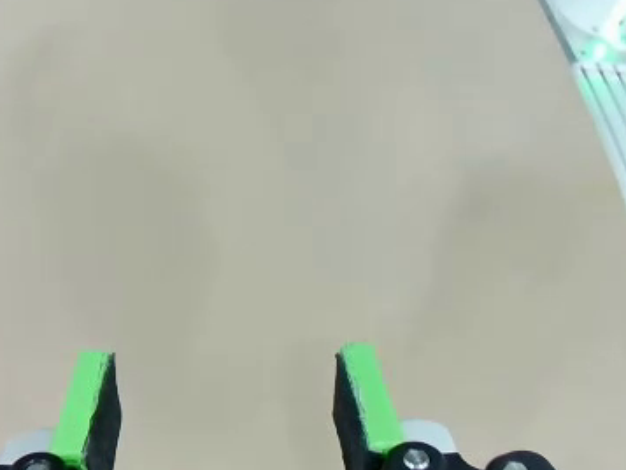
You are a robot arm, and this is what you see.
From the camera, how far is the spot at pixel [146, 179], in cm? Approximately 46.3 cm.
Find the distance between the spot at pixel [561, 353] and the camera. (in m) I'd estimate 0.416 m.
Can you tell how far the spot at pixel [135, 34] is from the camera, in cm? I'd say 55.0 cm.
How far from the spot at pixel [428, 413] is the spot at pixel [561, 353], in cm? It's about 10.9 cm.
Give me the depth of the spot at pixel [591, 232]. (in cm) 47.4 cm or so.
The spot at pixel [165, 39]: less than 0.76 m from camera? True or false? true
